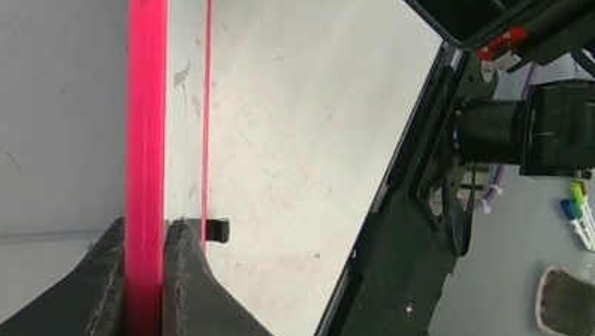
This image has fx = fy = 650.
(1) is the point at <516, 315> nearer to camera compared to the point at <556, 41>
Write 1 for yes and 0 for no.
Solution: 0
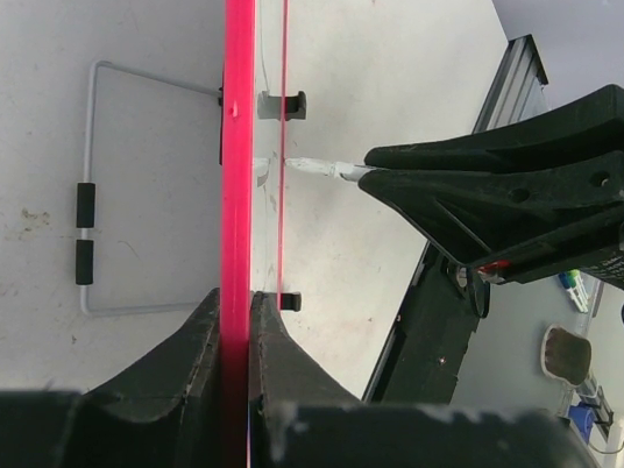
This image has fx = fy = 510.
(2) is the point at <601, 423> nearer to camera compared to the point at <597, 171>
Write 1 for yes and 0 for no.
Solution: 0
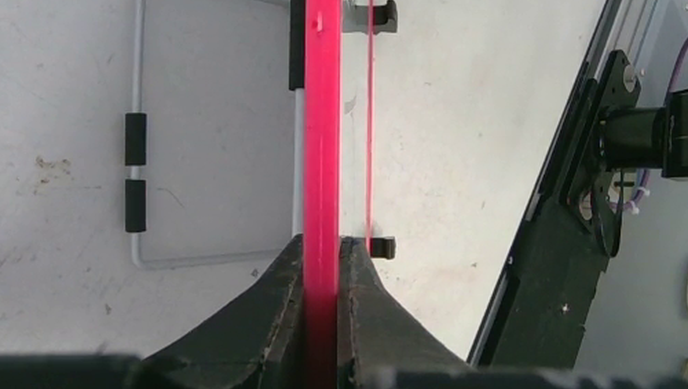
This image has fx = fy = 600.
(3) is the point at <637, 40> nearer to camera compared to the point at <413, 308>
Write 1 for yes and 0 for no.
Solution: 0
